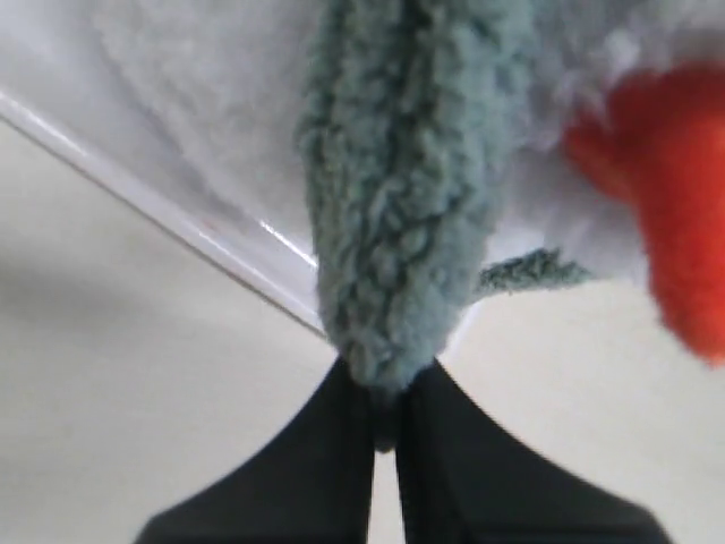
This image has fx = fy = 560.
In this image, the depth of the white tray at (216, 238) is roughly 187 millimeters.
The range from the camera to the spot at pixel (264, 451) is 74 millimeters.
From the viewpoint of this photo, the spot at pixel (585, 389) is 335 millimeters away.
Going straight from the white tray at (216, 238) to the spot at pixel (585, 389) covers 250 millimeters.
